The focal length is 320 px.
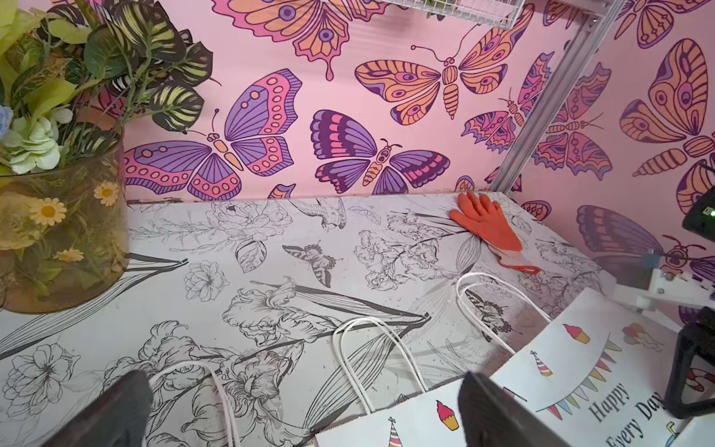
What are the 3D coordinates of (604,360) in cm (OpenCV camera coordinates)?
(32.2, 17.0, 49.3)

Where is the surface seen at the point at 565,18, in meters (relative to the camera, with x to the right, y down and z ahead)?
(0.401, -0.381, 0.687)

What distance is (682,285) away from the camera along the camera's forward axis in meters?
0.433

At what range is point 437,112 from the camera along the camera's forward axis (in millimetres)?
679

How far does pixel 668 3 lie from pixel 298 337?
0.813 metres

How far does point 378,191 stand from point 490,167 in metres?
0.321

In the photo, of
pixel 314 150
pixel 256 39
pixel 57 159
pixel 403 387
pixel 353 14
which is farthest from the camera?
pixel 314 150

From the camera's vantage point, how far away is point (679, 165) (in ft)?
2.103

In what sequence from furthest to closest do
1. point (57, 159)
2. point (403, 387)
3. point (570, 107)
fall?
point (570, 107) → point (403, 387) → point (57, 159)

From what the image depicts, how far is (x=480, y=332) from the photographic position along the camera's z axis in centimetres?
47.9

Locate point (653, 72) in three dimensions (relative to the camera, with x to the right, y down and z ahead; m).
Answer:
(0.523, -0.257, 0.658)

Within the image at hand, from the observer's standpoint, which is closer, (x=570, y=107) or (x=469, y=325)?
(x=469, y=325)

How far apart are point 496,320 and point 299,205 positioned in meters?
0.352

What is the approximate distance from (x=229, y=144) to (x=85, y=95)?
8.60 inches

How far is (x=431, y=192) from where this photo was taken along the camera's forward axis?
815 mm

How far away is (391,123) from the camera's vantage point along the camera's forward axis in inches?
25.14

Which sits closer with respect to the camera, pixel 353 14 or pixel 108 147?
pixel 108 147

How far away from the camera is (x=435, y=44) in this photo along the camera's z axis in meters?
0.588

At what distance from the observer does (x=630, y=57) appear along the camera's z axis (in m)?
0.680

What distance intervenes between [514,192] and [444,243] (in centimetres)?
38.0

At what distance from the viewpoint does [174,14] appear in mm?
375

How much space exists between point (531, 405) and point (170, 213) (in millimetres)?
528

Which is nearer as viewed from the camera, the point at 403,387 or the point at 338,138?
the point at 403,387
